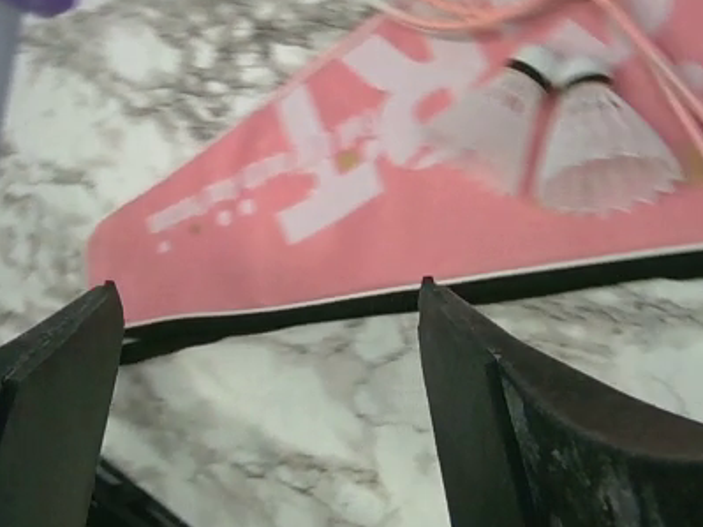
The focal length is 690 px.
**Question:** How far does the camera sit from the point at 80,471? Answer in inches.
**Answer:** 4.7in

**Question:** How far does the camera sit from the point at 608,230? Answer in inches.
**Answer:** 14.2in

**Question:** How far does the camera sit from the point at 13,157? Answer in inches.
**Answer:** 27.5in

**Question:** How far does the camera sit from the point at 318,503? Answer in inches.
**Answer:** 18.8in

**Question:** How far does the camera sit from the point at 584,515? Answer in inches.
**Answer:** 2.7in

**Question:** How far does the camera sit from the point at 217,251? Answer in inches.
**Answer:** 20.0in

